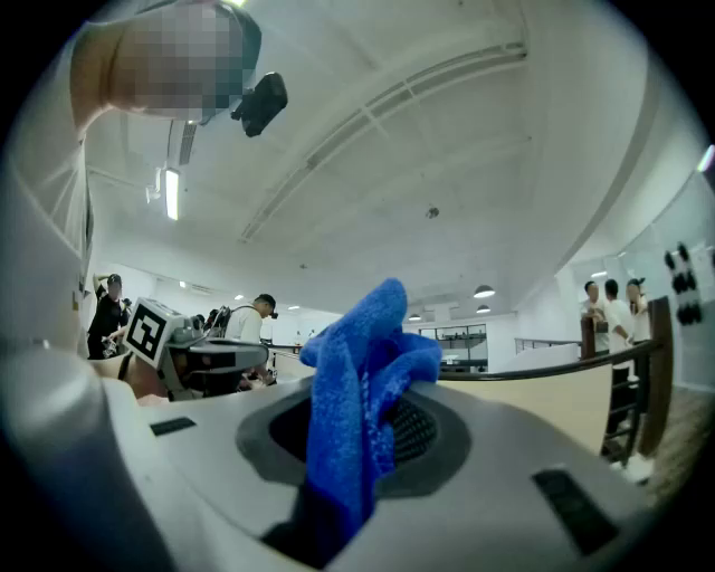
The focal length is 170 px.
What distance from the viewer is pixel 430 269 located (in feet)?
15.71

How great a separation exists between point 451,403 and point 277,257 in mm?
4559

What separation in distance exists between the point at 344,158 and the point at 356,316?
270.8 cm

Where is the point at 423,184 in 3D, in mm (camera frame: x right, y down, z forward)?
(1067, -1678, 2399)

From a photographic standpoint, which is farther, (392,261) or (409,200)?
(392,261)

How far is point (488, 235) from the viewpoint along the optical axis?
10.431ft

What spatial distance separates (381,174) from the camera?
231.0 centimetres

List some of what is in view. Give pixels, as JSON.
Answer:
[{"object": "cloth", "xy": [360, 403]}]

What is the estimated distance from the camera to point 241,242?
3497mm

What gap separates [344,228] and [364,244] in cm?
69.1

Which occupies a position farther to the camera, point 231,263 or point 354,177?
point 231,263

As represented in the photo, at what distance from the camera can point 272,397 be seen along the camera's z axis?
64mm

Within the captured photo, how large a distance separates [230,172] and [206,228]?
5.857 feet

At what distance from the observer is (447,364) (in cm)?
626.0

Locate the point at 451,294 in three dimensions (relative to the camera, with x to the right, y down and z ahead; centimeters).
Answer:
(353.1, 25.3, 589.7)

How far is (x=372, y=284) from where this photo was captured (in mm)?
5922

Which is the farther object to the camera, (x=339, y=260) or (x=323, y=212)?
(x=339, y=260)

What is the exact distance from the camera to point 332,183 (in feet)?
8.06
